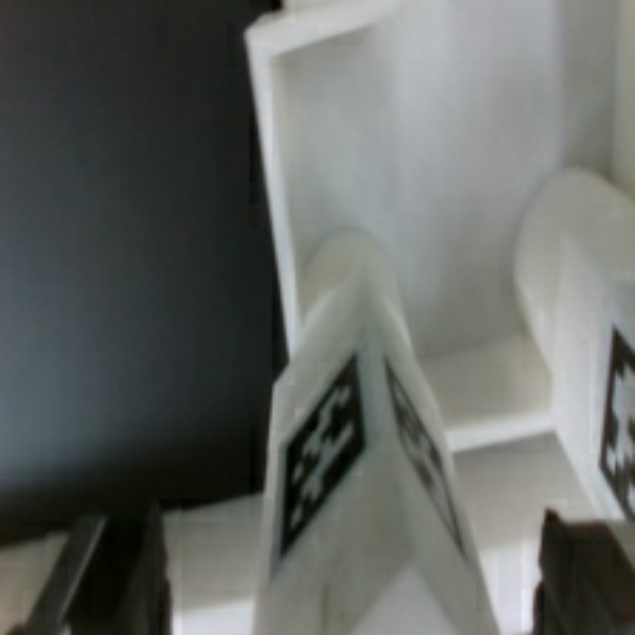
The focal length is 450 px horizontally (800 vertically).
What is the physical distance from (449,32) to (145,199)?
94 millimetres

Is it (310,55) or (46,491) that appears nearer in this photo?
(310,55)

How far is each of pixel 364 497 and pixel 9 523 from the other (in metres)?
0.156

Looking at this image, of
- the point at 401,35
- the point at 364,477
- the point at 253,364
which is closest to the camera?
the point at 364,477

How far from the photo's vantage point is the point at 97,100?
0.431 ft

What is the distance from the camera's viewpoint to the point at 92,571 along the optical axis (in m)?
0.071

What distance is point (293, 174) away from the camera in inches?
5.30

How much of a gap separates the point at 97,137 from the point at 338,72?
7.2cm

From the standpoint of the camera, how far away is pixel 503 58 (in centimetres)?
12.8

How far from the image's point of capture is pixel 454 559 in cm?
7.4

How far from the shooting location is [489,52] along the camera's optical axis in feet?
0.418

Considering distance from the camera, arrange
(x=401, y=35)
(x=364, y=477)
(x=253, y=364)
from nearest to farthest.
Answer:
(x=364, y=477) → (x=401, y=35) → (x=253, y=364)

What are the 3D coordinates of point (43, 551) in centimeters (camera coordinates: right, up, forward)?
(-10.0, -4.9, 16.2)

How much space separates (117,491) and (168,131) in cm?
7.7

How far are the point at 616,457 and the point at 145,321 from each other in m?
0.132

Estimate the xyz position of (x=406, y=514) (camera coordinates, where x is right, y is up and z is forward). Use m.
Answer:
(0.012, -0.016, 0.062)

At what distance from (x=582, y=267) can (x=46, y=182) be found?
0.149 meters

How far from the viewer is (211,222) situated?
14.0cm

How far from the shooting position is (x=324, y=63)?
0.128 metres

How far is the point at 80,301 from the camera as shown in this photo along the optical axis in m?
0.145

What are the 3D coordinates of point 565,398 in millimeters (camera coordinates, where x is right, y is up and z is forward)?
(62, -12, 115)

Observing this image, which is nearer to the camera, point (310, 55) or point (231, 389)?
point (310, 55)

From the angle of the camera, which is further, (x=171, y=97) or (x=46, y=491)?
(x=46, y=491)
